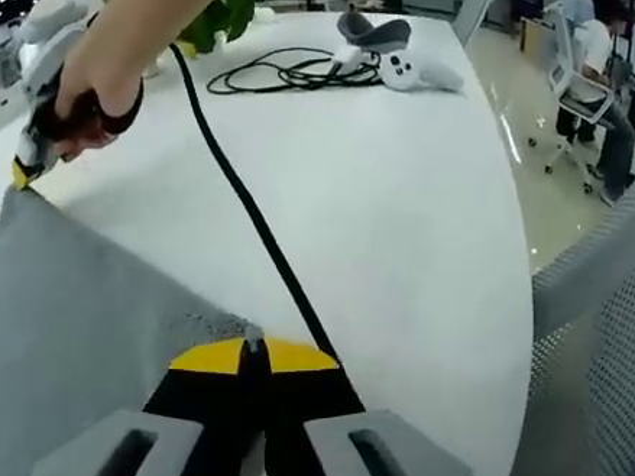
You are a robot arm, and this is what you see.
how far is it the white table at [391, 210] to point [142, 49]
Answer in mm. Answer: About 209 millimeters
Compare the white table at [391, 210] with point [373, 375]: which one is closer to the camera? Answer: Point [373, 375]
please estimate depth for point [522, 155]
Answer in mm. Answer: About 1745 millimeters
the depth at point [363, 255], in mm? Answer: About 210 millimeters
Need the farther of point [142, 49] and point [389, 209] from the camera. Answer: Point [389, 209]
What's the depth of point [210, 5] in this frame, in mm? Answer: About 379 millimeters
Depth of point [352, 171] from the viewer, in mm? Answer: About 276 millimeters
